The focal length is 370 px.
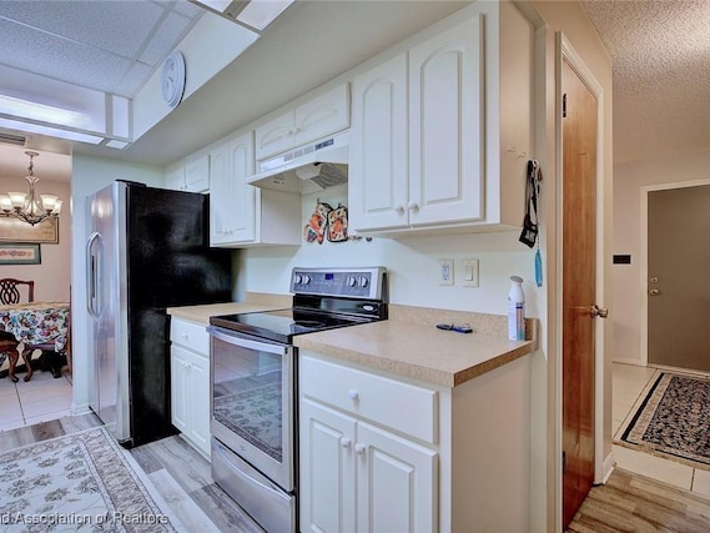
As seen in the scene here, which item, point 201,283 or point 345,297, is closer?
point 345,297

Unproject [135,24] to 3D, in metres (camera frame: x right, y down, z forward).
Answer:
(-1.17, -1.28, 1.93)

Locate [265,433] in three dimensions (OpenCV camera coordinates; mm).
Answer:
(-418, 773, 1709)

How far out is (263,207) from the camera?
7.73 feet

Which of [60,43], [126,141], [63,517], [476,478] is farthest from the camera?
[126,141]

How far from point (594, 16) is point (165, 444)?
136 inches

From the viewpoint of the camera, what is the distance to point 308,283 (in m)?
2.36

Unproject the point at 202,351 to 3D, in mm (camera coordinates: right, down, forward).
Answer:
(-901, 501, 2167)

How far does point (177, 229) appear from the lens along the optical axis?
8.64 ft

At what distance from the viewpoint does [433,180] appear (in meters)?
1.45

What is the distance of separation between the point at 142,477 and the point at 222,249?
1610 millimetres

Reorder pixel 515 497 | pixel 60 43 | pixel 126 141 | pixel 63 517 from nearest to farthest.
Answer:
pixel 515 497, pixel 63 517, pixel 60 43, pixel 126 141

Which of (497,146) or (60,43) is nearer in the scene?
(497,146)

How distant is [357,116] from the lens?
1.73 metres

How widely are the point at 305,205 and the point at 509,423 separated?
69.1 inches

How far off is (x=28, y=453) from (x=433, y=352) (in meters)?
2.69

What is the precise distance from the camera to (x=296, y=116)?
2.07 meters

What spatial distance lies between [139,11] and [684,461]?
3916mm

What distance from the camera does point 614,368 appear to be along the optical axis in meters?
4.34

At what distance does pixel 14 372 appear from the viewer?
3.75 meters

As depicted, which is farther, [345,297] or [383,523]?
[345,297]

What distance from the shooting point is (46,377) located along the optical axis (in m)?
3.87

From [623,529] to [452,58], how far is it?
2.16m
